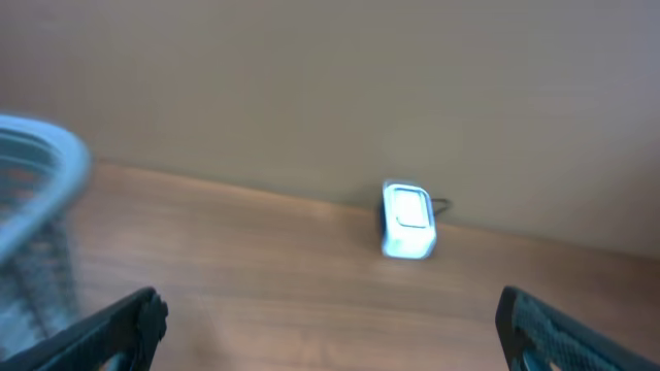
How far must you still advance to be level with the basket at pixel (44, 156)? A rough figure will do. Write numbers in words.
Seventeen centimetres.

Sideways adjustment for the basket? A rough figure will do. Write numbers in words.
Left twenty-two centimetres.

